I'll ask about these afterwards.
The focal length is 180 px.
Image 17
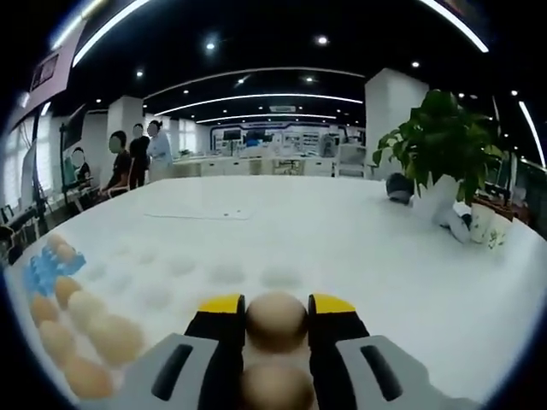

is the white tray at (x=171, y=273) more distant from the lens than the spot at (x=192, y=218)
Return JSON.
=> {"estimate": false}
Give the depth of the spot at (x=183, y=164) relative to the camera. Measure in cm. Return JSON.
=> {"estimate_cm": 293}
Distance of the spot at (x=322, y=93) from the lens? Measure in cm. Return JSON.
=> {"estimate_cm": 406}
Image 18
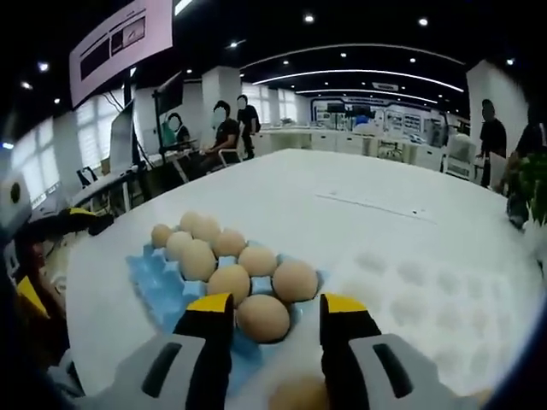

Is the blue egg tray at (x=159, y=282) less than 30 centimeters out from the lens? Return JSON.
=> {"estimate": true}
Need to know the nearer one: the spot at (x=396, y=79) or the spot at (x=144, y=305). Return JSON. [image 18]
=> {"estimate": "spot at (x=144, y=305)"}
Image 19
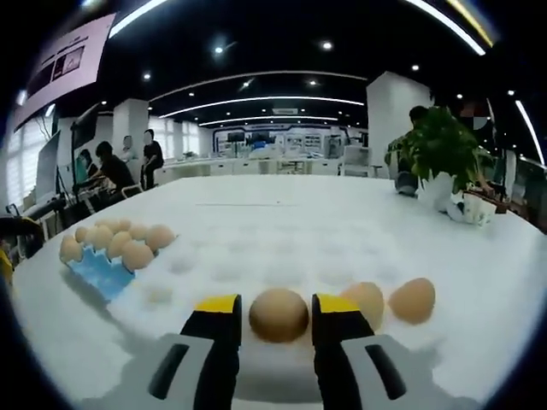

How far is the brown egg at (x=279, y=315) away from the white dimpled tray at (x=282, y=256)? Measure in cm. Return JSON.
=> {"estimate_cm": 10}
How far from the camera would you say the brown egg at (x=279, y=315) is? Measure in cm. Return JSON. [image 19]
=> {"estimate_cm": 9}
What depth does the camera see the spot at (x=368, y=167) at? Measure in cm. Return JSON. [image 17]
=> {"estimate_cm": 250}
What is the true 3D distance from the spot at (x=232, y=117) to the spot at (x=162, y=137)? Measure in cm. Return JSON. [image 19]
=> {"estimate_cm": 240}
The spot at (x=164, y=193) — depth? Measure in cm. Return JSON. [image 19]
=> {"estimate_cm": 66}
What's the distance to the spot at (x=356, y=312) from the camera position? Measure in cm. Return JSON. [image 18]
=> {"estimate_cm": 8}
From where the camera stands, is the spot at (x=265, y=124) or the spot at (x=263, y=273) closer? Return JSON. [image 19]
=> {"estimate": "spot at (x=263, y=273)"}
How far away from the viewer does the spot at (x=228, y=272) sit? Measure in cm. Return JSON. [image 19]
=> {"estimate_cm": 16}
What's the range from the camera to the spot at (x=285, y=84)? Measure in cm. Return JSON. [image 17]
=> {"estimate_cm": 375}
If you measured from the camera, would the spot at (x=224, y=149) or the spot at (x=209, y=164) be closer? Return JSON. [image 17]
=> {"estimate": "spot at (x=209, y=164)"}
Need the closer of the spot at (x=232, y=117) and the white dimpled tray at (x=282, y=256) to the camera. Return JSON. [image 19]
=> {"estimate": "white dimpled tray at (x=282, y=256)"}
